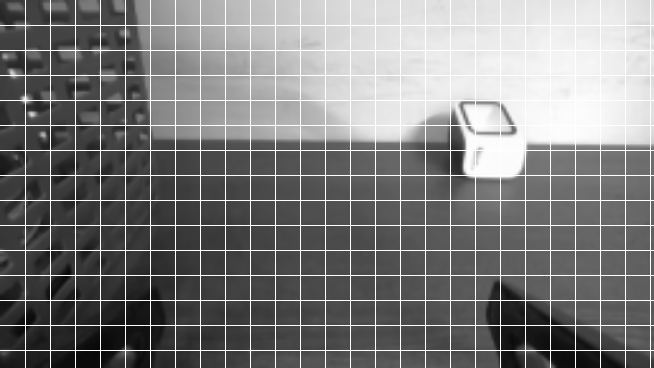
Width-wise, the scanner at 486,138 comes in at 118 mm.
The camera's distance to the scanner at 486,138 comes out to 483 mm.
